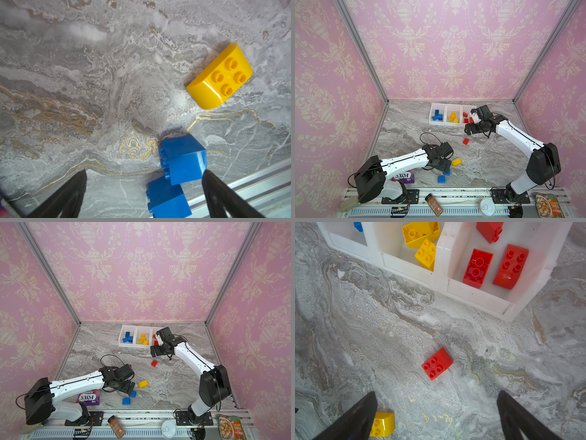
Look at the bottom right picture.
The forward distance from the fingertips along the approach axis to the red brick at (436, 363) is 103 mm.
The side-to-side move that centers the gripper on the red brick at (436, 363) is 4 mm to the right.
